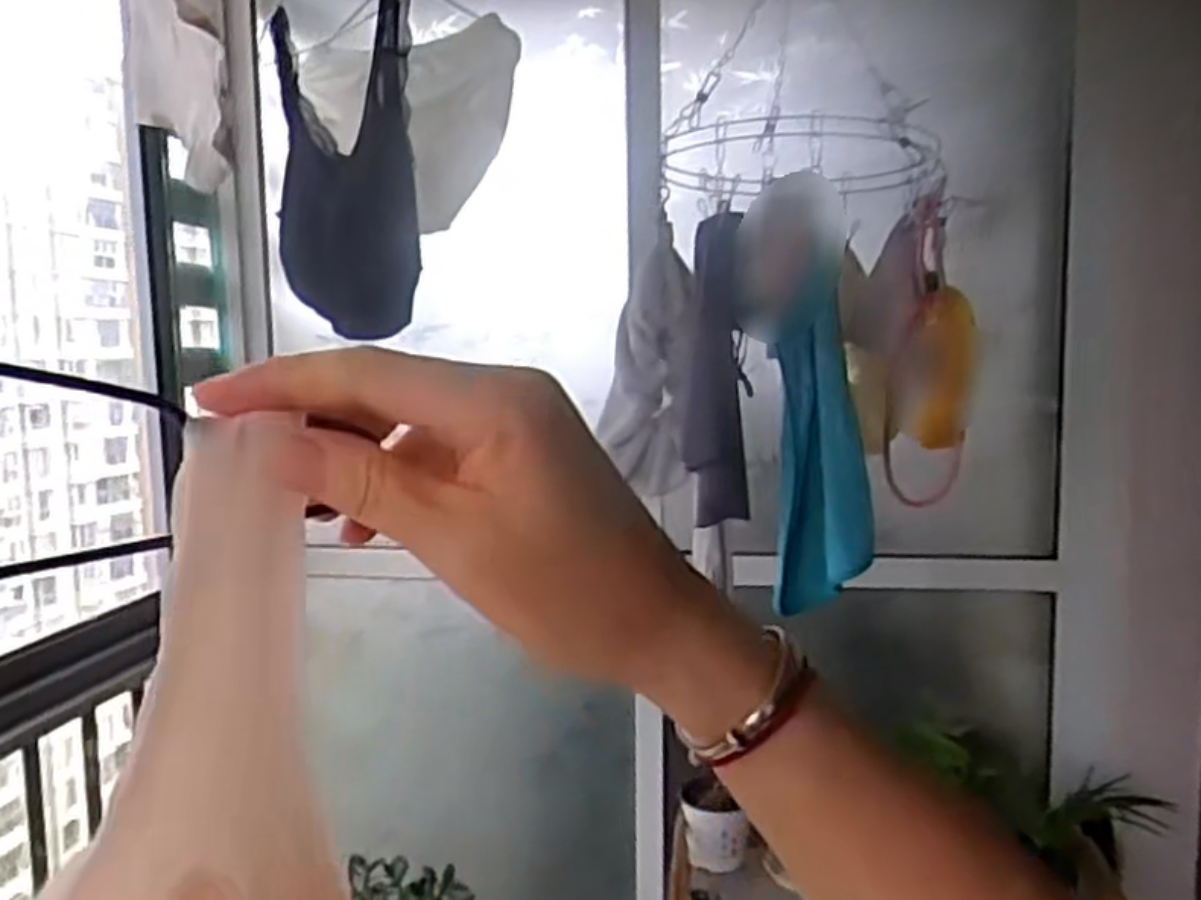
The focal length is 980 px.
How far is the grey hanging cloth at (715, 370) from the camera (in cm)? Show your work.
Edges: (715, 215), (715, 524)
Physical size ~ 32.1 cm
Size in pixels = 524 - 215 = 309 px
Depth = focal length * physical size / size in pixels = 980 * 32.1 / 309 = 101.8 cm
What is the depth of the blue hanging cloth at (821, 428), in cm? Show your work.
Edges: (825, 280), (828, 601)
Physical size ~ 32.2 cm
Size in pixels = sqrt((828 - 825)**2 + (601 - 280)**2) = 321 px
Depth = focal length * physical size / size in pixels = 980 * 32.2 / 321 = 98.3 cm
